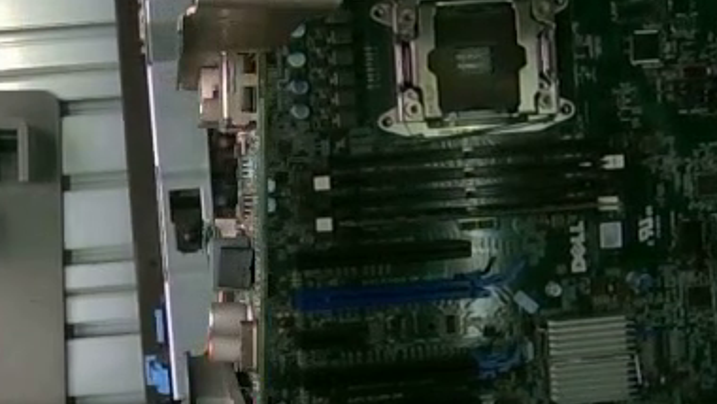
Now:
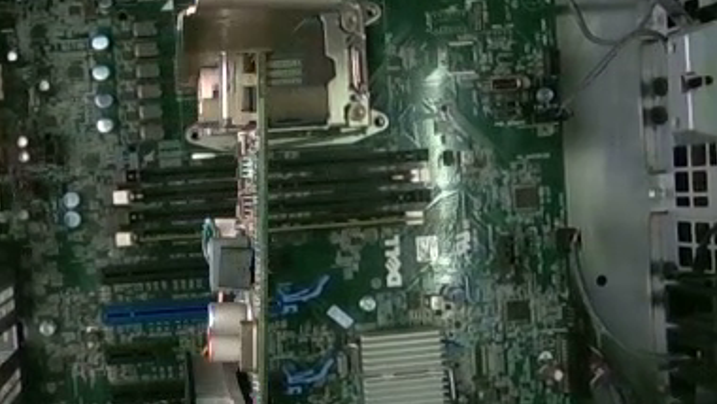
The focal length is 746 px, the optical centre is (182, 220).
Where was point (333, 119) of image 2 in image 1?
[523, 107]
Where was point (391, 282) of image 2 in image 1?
[576, 268]
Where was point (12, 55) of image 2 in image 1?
hidden
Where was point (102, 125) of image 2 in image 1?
[297, 112]
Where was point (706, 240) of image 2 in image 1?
out of view
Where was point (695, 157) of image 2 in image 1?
out of view
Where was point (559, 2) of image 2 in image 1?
out of view
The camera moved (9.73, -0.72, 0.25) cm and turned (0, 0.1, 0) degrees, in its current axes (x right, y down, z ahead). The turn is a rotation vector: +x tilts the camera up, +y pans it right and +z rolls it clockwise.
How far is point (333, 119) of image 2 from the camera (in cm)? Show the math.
Match in image 1: (523, 107)
Lens distortion: small
Corrected for the turn = (523, 107) rotated by (0, -0.1, 0) degrees = (521, 107)
Shift in x = 521 − 333 = 188 px
Pixels from centre = 521 − 182 = 339 px
Depth = (focal length × move right − pixels from centre × move ahead) ÷ shift = (746 × 9.73 − 339 × 0.25) ÷ 188 = (7258.58 − 84.75) ÷ 188 = 7173.83 ÷ 188 = 38.2 cm
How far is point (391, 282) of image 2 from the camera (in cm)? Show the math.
Match in image 1: (576, 268)
Lens distortion: small
Corrected for the turn = (576, 268) rotated by (0, -0.1, 0) degrees = (574, 268)
Shift in x = 574 − 391 = 183 px
Pixels from centre = 574 − 182 = 392 px
Depth = (focal length × move right − pixels from centre × move ahead) ÷ shift = (746 × 9.73 − 392 × 0.25) ÷ 183 = (7258.58 − 98) ÷ 183 = 7160.58 ÷ 183 = 39.1 cm
